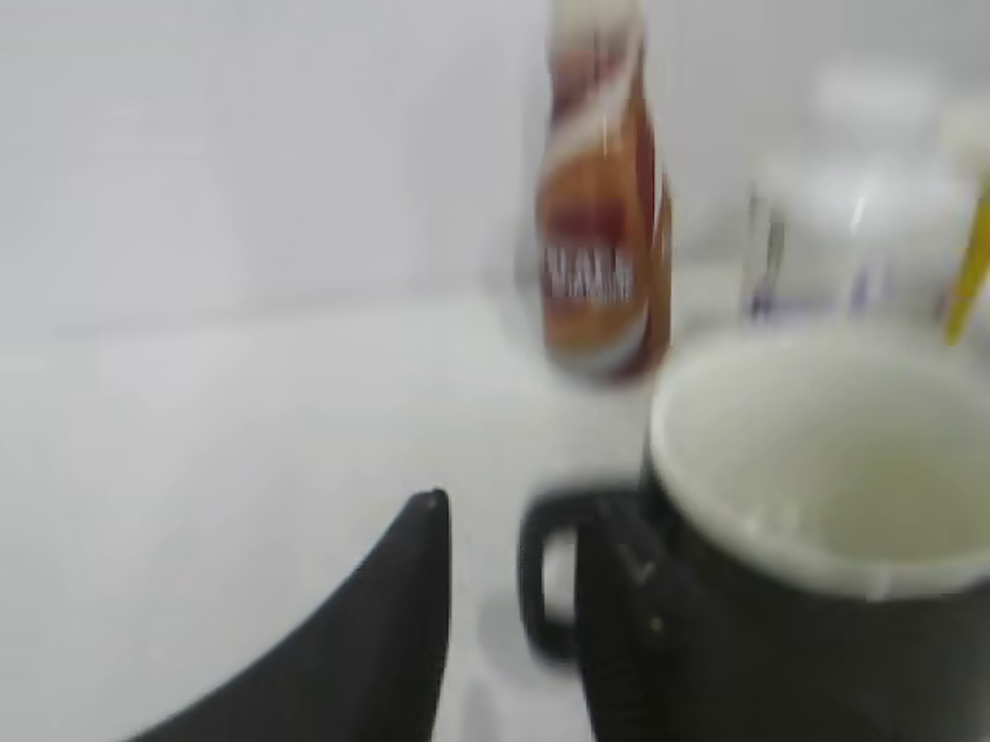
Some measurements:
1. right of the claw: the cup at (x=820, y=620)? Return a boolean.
True
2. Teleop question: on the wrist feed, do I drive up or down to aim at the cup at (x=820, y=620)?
Down
